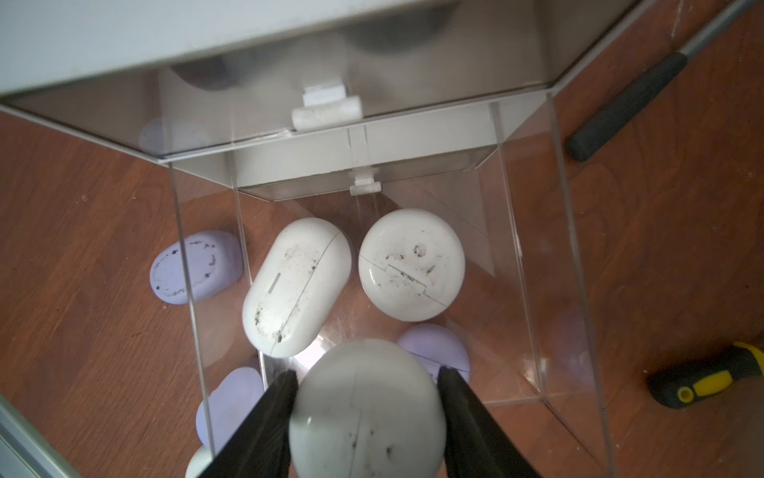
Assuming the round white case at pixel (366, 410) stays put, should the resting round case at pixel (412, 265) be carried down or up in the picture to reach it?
down
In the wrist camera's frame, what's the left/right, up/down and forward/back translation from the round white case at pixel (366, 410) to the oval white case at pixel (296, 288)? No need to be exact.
3 centimetres left, 2 centimetres up, 5 centimetres forward
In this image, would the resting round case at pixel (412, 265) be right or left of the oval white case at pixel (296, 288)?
right
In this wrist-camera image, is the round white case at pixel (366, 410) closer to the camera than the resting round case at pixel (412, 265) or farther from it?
closer
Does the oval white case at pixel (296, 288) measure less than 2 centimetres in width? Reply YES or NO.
NO
